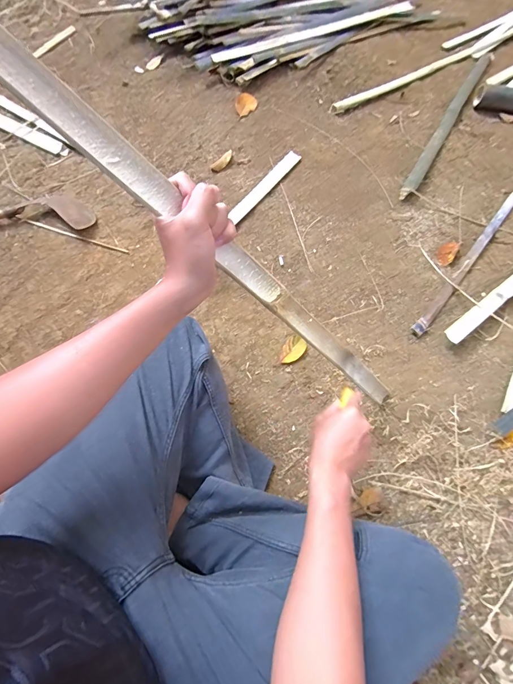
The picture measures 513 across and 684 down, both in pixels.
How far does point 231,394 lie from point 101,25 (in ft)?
5.135

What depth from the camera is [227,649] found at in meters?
0.399

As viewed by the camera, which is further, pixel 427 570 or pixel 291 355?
pixel 291 355

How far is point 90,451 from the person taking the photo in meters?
0.473

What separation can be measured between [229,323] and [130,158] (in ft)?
1.747

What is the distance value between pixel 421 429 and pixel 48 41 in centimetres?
185.9

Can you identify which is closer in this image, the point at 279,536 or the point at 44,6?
the point at 279,536

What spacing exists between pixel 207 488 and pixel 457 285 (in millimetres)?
747

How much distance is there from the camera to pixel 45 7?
1.421 m

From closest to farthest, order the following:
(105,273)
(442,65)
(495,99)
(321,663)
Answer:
(321,663) < (105,273) < (495,99) < (442,65)

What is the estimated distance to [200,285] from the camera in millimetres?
362

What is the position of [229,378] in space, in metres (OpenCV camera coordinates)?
(-0.061, 0.081, 0.777)

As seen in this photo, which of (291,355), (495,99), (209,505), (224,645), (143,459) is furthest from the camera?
(495,99)

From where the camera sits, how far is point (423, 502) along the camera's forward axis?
67.7cm

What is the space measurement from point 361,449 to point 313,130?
106.7 centimetres

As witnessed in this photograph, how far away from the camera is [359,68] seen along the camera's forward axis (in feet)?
4.197

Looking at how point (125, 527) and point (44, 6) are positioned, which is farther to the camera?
point (44, 6)

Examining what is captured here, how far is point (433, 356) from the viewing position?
0.796m

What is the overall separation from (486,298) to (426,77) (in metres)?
0.985

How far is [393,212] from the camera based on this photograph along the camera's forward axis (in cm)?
97.7

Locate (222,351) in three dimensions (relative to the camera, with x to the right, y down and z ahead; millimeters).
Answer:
(-77, 21, 803)

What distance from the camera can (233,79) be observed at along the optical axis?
1201mm

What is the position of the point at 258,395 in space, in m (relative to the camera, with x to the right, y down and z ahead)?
(0.004, 0.115, 0.757)
